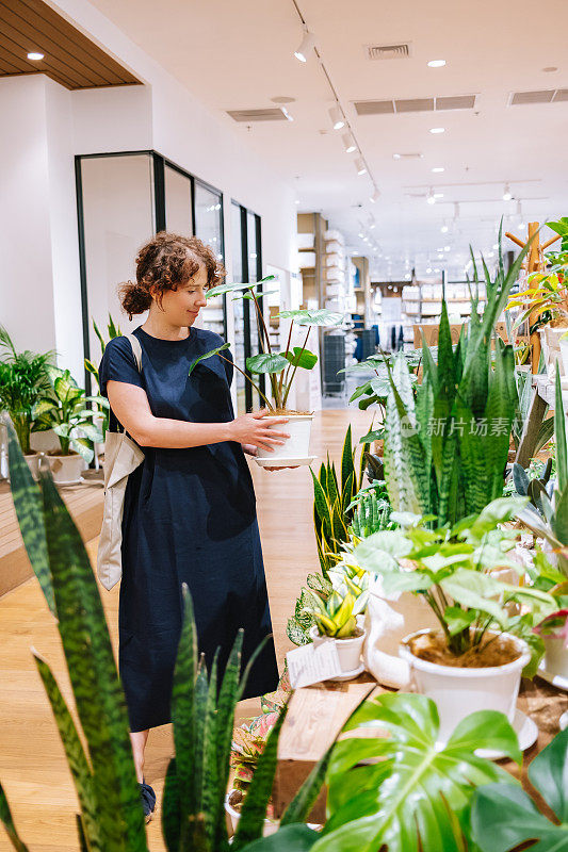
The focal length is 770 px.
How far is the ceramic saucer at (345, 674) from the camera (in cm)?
114.1
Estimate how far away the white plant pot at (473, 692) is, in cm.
83.7
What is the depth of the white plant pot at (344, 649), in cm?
114.4
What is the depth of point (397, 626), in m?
1.08
